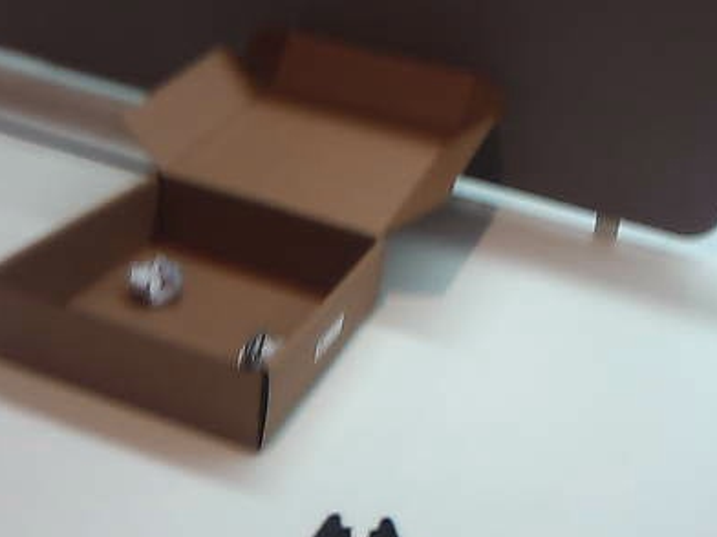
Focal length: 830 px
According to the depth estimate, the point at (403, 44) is 80.4 cm from the camera.
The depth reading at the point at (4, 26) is 100.6 cm.
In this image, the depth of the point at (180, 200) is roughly 70.2 cm.
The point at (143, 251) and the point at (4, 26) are 46.2 cm apart.
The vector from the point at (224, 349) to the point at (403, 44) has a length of 36.6 cm.
